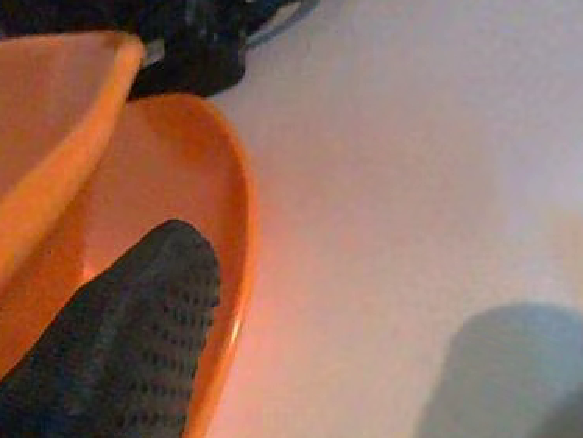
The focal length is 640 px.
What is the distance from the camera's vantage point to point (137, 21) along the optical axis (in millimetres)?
255

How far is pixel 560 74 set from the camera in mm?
172

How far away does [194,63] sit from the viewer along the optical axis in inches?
10.07

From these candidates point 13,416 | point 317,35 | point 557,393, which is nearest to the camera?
point 13,416

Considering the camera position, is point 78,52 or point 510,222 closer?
point 510,222

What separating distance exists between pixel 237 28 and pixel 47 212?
0.557 ft

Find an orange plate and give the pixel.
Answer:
(198, 167)

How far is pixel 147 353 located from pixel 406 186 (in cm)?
10.8

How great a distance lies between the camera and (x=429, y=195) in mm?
162

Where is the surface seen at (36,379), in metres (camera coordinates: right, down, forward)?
(-0.025, 0.016, 0.067)

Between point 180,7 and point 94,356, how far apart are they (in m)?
0.221

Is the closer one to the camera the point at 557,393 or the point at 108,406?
the point at 108,406

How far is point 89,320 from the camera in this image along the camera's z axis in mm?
73

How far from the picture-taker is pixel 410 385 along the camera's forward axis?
0.416 ft

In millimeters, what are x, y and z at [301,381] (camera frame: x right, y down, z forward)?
(3, 36, 141)

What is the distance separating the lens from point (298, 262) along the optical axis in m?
0.168

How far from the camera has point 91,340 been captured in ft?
0.230

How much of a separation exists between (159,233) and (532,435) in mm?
73
